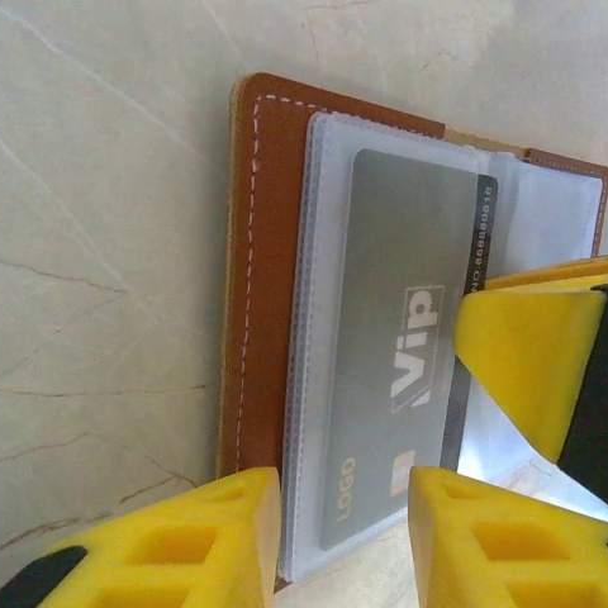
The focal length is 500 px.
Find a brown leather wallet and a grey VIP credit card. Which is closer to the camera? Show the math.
Brown leather wallet: pixel (272, 107), depth: about 8.3 cm
Grey VIP credit card: pixel (418, 218), depth: about 10.8 cm
Comparison: 8.3 < 10.8
Answer: brown leather wallet
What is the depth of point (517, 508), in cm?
7.2
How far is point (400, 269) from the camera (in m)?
0.107
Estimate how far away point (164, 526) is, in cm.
7.0
